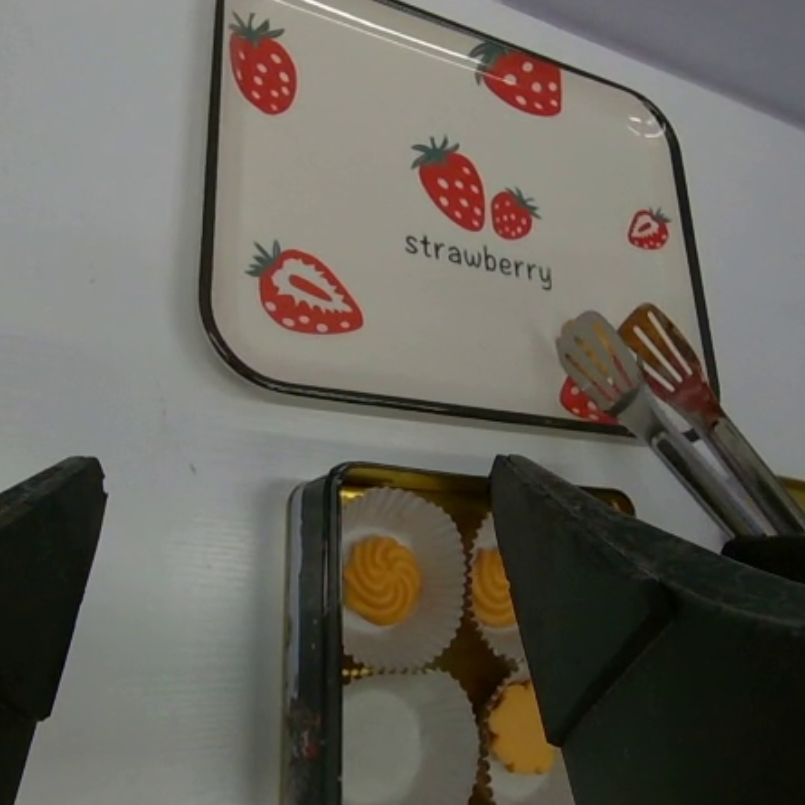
If this image were spun half a turn, would the gripper appear left of the white paper cup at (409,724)?
=> no
Suppose the white paper cup is slid to the left in the camera's view while the gripper stays still. Relative to the gripper, is the white paper cup moving away from it or toward it?
=> toward it
